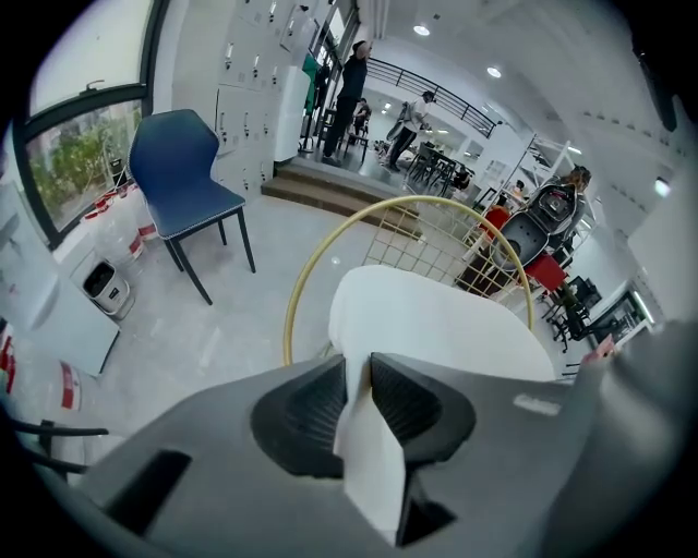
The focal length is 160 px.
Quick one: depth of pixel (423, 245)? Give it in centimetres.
174.5cm
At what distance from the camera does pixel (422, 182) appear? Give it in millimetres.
3045mm
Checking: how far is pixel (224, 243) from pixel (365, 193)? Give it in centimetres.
148.7cm
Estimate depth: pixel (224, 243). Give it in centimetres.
92.6cm
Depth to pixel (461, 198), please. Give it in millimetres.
3575mm
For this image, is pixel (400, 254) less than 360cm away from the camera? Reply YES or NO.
YES
